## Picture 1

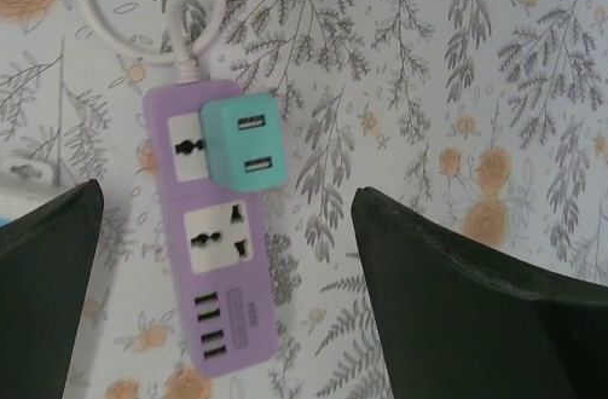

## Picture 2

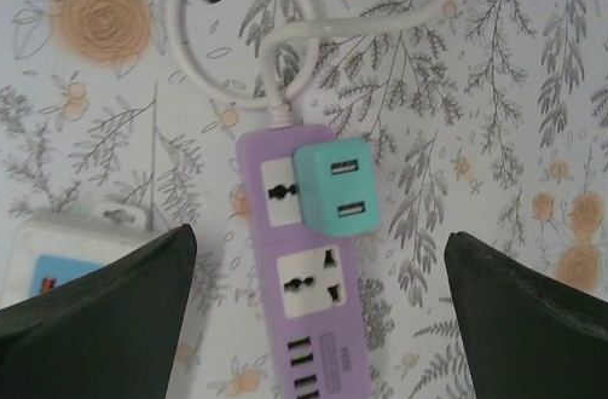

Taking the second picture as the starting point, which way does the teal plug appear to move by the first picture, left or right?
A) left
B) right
A) left
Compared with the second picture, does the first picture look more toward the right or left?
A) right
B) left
A) right
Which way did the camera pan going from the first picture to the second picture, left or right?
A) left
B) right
A) left
